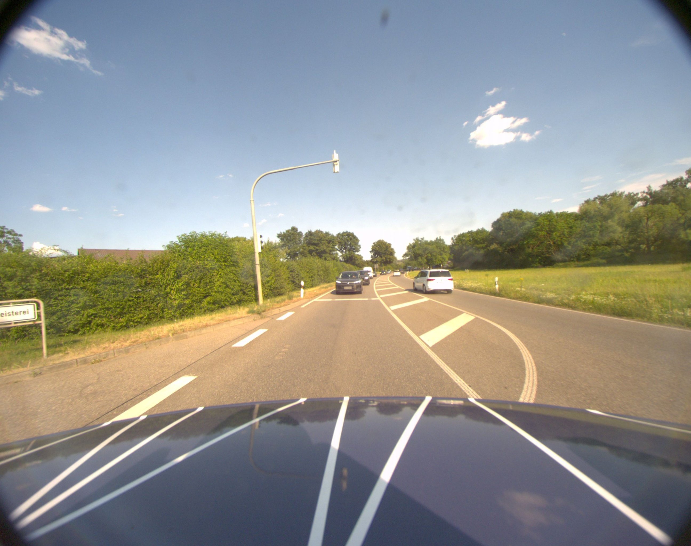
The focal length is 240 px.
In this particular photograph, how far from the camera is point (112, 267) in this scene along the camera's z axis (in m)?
8.21

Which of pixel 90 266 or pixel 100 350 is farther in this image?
pixel 90 266

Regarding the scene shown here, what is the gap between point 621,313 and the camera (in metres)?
7.71

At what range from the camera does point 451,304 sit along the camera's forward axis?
11.7 metres

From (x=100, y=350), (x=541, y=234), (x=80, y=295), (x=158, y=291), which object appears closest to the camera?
(x=100, y=350)

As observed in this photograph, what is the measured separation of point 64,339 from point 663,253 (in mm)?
73124

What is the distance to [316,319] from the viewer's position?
871cm

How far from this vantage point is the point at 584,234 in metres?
62.0

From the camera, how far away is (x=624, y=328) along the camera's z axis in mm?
6672

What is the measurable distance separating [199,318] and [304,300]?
5266 millimetres

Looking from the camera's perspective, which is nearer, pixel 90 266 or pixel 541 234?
pixel 90 266

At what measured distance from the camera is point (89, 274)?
25.3ft

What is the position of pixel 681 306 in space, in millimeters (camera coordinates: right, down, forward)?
(9861, 899, 7142)

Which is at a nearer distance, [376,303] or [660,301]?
[660,301]

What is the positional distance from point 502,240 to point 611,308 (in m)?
78.7

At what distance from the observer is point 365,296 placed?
53.7ft

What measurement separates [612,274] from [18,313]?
2648 cm

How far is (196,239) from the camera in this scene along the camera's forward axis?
433 inches

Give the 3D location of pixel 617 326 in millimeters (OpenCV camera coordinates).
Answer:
(7724, 1439, 6933)

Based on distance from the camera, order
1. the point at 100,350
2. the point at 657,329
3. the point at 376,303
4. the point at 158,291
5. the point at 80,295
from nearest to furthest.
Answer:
1. the point at 100,350
2. the point at 657,329
3. the point at 80,295
4. the point at 158,291
5. the point at 376,303

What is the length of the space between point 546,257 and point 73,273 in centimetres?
7922

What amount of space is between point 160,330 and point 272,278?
822cm

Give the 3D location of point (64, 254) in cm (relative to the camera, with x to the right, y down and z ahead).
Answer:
(-1076, -79, 923)
